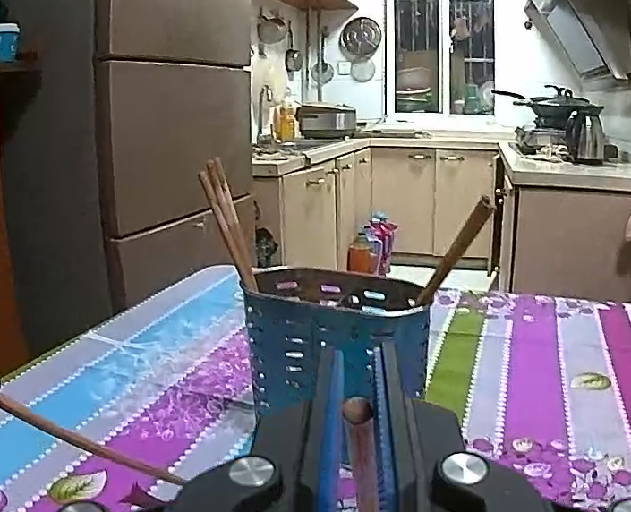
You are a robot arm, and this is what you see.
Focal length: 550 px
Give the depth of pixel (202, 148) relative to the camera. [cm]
Maybe 127.1 cm.

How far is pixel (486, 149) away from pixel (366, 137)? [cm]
The distance is about 71.7 cm.

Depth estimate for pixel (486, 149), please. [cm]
304.7 cm, roughly.

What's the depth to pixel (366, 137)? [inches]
It's roughly 126.7 in from the lens.

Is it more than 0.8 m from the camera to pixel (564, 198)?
yes

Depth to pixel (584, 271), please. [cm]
Around 168.7 cm.

